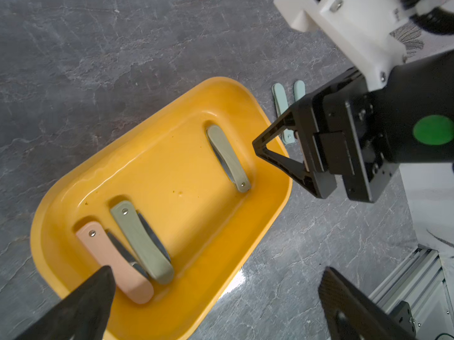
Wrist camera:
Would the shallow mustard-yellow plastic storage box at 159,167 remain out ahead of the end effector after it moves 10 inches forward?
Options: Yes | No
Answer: No
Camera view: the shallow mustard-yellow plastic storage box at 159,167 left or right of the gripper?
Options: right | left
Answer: left
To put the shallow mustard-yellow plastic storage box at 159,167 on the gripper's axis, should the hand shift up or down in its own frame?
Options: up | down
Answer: down
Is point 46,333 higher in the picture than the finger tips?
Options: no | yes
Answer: no
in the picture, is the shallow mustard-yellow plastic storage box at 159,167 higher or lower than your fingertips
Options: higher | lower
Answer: higher
